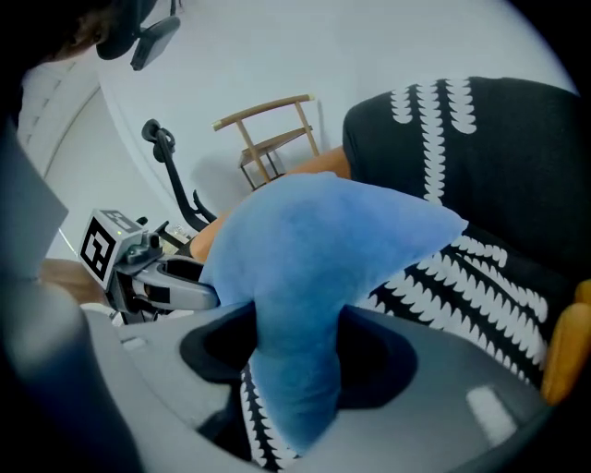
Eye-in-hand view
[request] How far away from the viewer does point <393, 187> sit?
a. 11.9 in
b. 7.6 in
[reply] a
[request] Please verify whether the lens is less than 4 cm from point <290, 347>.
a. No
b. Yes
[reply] a
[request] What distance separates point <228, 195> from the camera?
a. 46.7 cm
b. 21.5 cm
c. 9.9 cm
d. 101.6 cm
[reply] d
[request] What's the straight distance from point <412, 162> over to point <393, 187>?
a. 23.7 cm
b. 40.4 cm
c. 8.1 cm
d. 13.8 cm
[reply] c
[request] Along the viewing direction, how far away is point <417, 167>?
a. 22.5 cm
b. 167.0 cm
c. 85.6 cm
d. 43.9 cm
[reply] a
